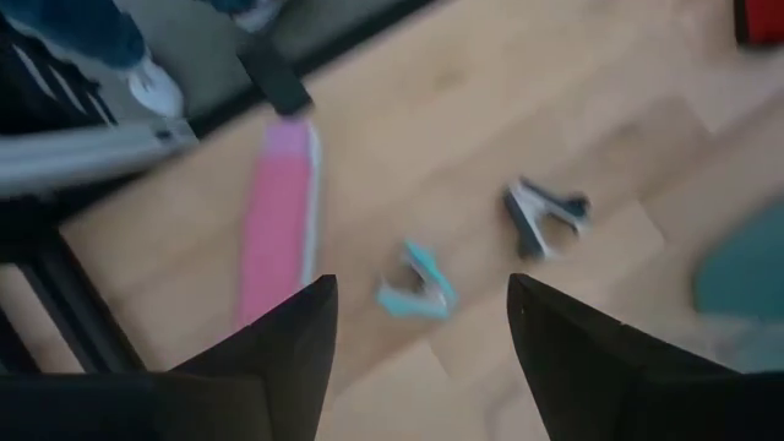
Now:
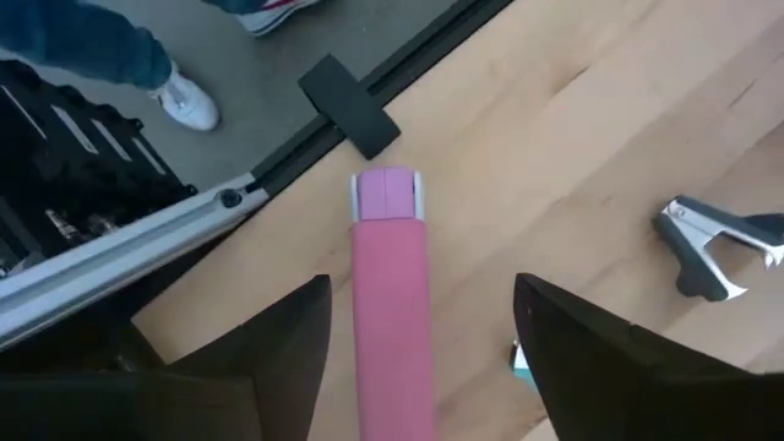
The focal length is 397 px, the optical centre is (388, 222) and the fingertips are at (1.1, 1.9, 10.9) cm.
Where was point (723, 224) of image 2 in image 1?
[549, 205]
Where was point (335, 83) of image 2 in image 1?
[266, 60]
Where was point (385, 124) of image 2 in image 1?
[298, 92]
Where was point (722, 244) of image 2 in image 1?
[548, 221]
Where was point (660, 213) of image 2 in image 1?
[508, 193]
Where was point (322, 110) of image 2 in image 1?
[254, 79]
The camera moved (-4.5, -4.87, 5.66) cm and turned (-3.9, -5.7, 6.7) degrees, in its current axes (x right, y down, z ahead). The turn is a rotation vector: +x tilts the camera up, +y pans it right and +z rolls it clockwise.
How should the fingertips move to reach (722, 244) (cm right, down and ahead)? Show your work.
In image 1: (548, 221)
Lens distortion: small
Without the rotation = (548, 221) rotated by (3.9, 5.7, -6.7) degrees = (594, 171)
Parallax in x = 594 - 722 = -128 px
Pixels from centre = 594 - 388 = 206 px
Depth = (focal length × move right - pixels from centre × move ahead) / parallax = (397 × (-4.5) - 206 × 5.66) / (-128) = (-1786.5 - 1165.96) / (-128) = -2952.46 / (-128) = 23.1 cm
Right of the camera ≈ 19.7 cm
Down from the camera ≈ 1.3 cm
Offset = (right, down, depth) - fingertips = (19.7, 1.3, 23.1) - (1.1, 1.9, 10.9) = (18.6, -0.6, 12.2) cm
Between the fingers? no
